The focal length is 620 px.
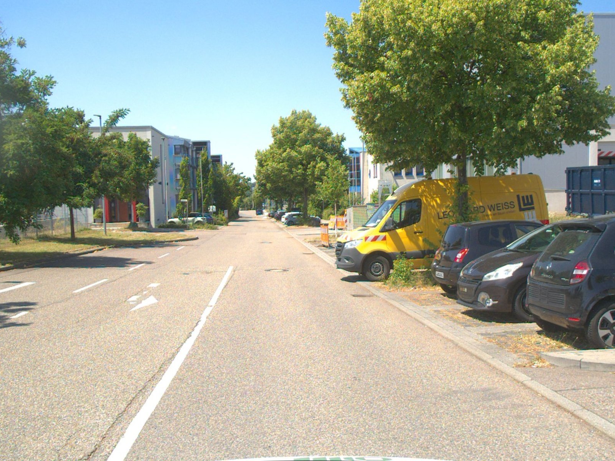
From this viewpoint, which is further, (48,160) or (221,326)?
(48,160)

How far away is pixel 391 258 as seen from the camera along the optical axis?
1694 centimetres

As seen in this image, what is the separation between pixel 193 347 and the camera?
8.34m

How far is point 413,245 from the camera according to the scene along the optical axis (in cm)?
1659

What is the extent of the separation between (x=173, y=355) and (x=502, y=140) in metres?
8.52

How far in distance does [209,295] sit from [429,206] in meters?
6.37

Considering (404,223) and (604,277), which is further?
(404,223)

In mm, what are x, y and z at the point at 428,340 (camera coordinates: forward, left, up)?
(8492, -1657, -1436)

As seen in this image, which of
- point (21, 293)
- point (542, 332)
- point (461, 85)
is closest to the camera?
point (542, 332)

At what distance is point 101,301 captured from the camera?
13354mm

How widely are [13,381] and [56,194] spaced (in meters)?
15.8

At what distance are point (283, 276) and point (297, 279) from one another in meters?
0.93

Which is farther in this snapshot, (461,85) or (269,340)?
(461,85)

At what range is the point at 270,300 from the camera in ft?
42.9

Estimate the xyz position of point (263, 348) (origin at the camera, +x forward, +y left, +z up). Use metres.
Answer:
(8.10, 0.57, -1.46)

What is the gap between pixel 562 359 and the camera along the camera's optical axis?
6.62 m

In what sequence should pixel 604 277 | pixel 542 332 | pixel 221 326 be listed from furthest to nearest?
pixel 221 326, pixel 542 332, pixel 604 277

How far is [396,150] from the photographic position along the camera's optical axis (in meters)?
14.1

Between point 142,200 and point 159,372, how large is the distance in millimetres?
53592

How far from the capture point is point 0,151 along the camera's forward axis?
19.8 meters

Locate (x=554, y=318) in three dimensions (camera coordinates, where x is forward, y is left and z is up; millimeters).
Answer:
(8144, -3242, -1102)

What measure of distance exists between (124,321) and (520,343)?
21.0 feet

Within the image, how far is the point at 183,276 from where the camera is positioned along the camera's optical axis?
19.2 meters
